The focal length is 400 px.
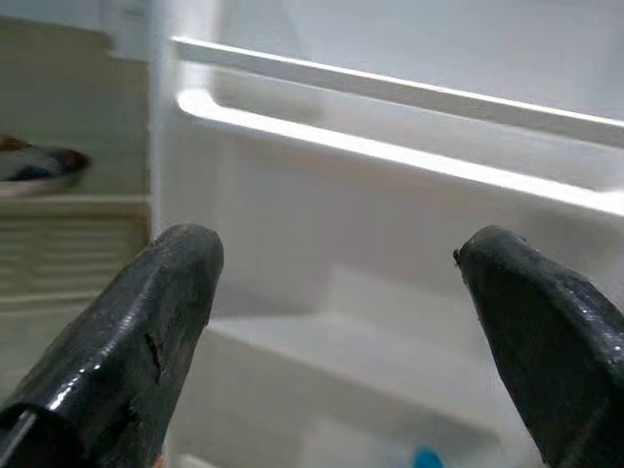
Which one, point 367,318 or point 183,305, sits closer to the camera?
point 183,305

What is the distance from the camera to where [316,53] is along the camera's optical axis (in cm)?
30.8

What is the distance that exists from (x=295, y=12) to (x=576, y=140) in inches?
8.59

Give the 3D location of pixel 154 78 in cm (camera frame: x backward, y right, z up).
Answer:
(-28.9, -11.8, 11.6)

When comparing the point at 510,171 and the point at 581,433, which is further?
the point at 510,171

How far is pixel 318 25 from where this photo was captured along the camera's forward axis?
0.988 ft

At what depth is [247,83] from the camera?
0.285 metres

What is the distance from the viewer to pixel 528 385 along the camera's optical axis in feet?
0.244

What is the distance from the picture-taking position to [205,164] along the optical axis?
34.4 centimetres

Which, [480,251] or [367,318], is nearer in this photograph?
[480,251]

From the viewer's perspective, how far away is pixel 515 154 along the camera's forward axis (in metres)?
0.246

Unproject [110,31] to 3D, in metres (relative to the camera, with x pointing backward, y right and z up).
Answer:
(-0.443, -0.230, 0.231)

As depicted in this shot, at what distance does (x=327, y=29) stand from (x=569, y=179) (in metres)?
0.202

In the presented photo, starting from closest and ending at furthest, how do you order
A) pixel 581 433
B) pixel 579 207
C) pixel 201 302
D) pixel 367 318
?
pixel 581 433 < pixel 201 302 < pixel 579 207 < pixel 367 318

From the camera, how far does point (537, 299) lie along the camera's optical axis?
2.79 inches

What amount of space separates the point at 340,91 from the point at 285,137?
0.166 ft

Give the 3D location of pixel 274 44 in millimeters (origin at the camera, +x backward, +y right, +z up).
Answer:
(-315, -31, 153)

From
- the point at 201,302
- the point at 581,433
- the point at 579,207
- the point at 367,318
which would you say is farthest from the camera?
the point at 367,318

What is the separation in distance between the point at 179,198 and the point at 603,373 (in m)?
0.337

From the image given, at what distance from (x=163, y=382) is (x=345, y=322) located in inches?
13.56

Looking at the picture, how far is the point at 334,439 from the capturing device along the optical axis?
0.502 meters

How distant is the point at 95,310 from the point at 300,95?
0.241 metres

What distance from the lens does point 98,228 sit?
80.6cm
